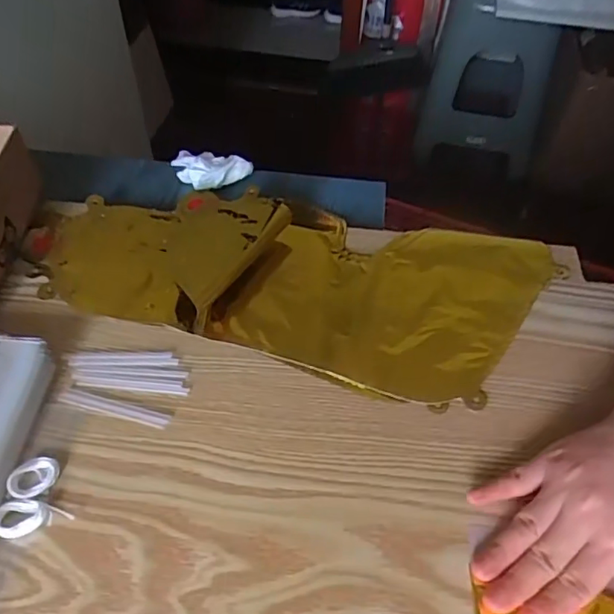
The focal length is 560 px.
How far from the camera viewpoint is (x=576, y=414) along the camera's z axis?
1.283ft

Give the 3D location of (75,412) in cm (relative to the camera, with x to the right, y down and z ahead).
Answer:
(-16.0, 7.3, 38.9)

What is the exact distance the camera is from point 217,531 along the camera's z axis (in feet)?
1.111

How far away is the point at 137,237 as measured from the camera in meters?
0.496

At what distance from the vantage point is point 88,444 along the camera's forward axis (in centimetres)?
37.5

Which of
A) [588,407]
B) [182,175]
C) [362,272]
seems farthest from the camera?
[182,175]

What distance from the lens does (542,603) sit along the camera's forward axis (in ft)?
1.013

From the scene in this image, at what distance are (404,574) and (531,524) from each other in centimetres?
8.0

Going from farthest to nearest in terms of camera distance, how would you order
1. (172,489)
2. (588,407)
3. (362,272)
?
(362,272)
(588,407)
(172,489)

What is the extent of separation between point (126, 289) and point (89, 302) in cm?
3.1

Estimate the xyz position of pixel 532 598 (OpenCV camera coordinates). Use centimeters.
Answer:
(12.5, 16.2, 31.1)

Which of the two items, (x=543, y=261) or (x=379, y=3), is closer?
(x=543, y=261)

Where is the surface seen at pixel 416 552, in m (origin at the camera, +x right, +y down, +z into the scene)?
(0.065, 0.146, 0.334)

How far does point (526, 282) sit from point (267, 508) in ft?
0.941

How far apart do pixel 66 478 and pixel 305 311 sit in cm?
21.2

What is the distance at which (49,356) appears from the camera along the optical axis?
1.314 feet

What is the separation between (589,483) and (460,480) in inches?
3.01

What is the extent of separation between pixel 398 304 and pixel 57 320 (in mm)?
273

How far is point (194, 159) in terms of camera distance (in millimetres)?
587

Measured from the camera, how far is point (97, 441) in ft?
1.235

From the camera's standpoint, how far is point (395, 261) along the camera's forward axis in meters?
0.496

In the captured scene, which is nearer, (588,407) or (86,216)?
(588,407)

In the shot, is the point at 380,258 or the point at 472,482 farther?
the point at 380,258
